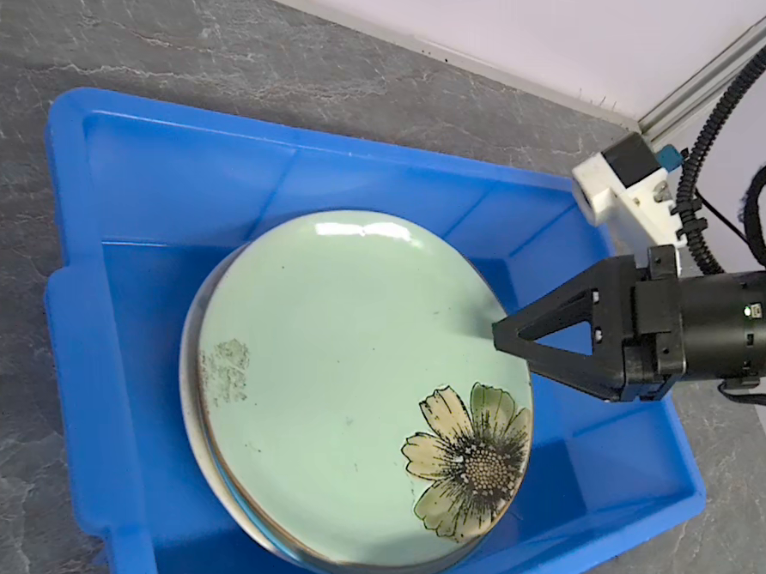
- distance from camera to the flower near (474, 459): 0.361 metres
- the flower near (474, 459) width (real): 0.075 metres
